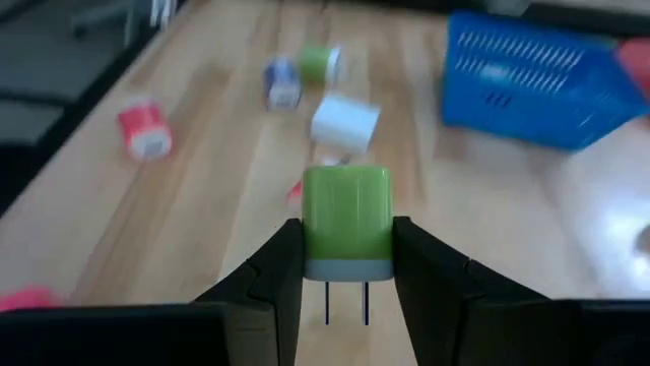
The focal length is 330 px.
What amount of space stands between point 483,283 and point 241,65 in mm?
325

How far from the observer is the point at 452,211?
239 mm

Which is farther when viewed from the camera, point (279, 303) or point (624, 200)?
point (624, 200)

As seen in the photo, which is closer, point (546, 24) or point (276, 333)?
point (276, 333)

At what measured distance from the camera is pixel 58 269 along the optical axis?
7.60 inches

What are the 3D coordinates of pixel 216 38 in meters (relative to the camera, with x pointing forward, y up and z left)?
(0.368, 0.158, 0.119)

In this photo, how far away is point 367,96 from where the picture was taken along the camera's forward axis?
0.322 metres

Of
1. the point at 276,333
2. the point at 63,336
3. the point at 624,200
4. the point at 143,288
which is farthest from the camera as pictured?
the point at 624,200

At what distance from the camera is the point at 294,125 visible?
284 mm

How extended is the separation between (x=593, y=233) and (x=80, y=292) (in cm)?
34.0

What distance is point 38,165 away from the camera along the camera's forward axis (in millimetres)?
232

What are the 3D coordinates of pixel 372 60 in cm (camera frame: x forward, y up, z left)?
(36.6, 13.2, -5.5)

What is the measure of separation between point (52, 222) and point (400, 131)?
10.40 inches

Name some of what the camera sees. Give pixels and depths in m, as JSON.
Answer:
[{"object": "green plug-in cube", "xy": [345, 218], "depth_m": 0.101}]

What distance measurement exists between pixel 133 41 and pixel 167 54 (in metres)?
0.045

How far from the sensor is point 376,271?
0.099m

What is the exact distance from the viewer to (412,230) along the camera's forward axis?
0.313 ft

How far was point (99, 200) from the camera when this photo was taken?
21.8 cm
